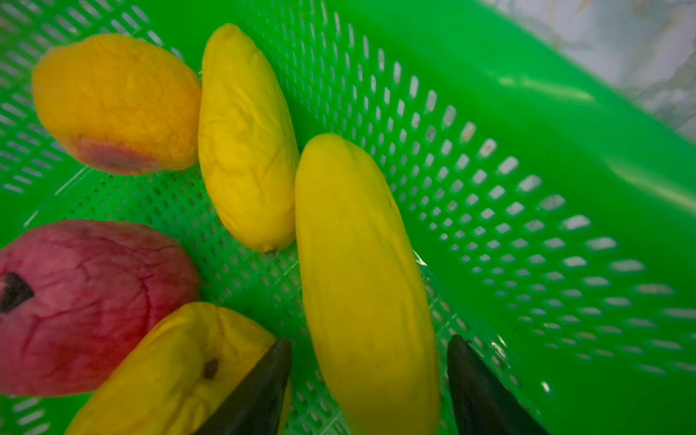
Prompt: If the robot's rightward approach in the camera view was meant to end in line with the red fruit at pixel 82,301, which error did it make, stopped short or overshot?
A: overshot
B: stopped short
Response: A: overshot

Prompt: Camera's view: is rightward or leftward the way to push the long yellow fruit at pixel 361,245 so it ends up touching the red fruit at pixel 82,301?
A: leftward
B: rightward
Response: A: leftward

